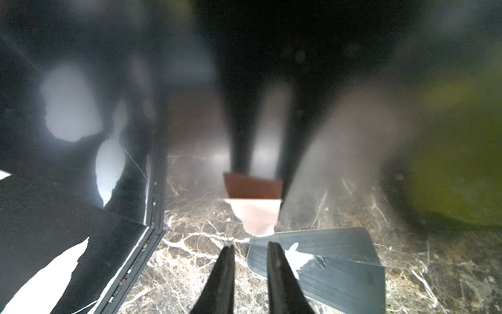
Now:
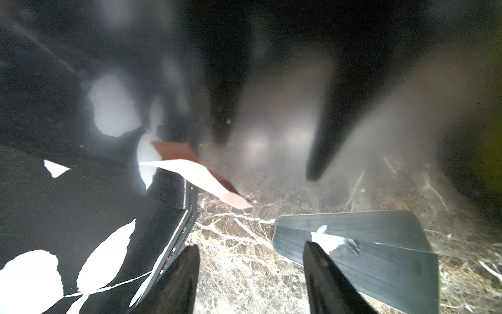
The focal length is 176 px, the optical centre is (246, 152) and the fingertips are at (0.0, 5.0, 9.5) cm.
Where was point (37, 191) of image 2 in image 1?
out of view
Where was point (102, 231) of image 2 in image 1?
[45, 253]
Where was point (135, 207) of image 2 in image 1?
[90, 223]
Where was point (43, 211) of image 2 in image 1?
out of view
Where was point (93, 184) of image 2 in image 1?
[39, 195]
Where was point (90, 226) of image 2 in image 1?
[29, 248]
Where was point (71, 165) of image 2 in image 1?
[13, 171]
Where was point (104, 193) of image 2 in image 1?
[53, 206]
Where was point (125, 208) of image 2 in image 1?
[77, 224]
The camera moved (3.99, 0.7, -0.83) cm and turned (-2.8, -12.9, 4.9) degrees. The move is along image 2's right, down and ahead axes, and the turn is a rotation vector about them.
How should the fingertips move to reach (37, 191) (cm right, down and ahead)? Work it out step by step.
Same point in image 1: out of view, so can't triangulate
Depth ≈ 17.4 cm
Right of the camera ≈ -20.7 cm
Down from the camera ≈ 3.6 cm
Offset = (right, down, depth) - fingertips = (-20.7, 3.6, 17.4) - (0.0, 5.0, 9.5) = (-20.7, -1.4, 7.9) cm
Would closing now pinch that exact spot? no
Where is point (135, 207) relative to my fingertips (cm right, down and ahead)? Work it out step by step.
Same point in image 1: (90, 223)
Lens distortion: small
Without the rotation = (90, 223) rotated by (2.8, 12.9, -4.9) degrees = (157, 213)
Disparity in x = 157 - 135 = 22 px
Pixels from centre = 157 - 246 = -89 px
Depth = (focal length * move right - pixels from centre * move ahead) / disparity = (176 * 3.99 - (-89) * (-0.83)) / 22 = (702.24 - 73.87) / 22 = 628.37 / 22 = 28.6 cm
Right of the camera ≈ -18.1 cm
Down from the camera ≈ 8.3 cm
Offset = (right, down, depth) - fingertips = (-18.1, 8.3, 28.6) - (0.0, 5.0, 9.5) = (-18.1, 3.3, 19.1) cm
Would closing now pinch that exact spot? no
